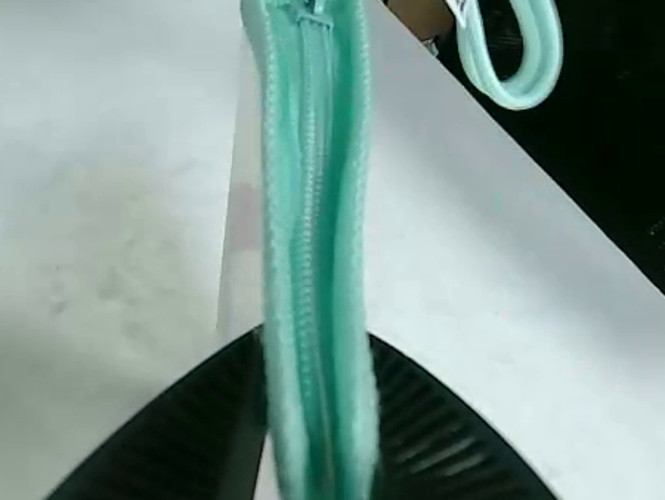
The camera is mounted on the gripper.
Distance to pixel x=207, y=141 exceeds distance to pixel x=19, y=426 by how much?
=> Looks like 11.2 cm.
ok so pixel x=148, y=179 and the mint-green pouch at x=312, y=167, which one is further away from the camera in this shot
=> Pixel x=148, y=179 is further away.
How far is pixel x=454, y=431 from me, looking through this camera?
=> 10.5 cm.
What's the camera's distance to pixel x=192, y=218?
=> I'd say 34.8 cm.
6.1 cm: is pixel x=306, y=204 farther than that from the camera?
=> yep
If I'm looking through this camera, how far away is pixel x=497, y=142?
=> Pixel x=497, y=142 sits about 48.9 cm away.
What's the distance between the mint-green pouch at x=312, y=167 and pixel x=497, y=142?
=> approx 38.9 cm
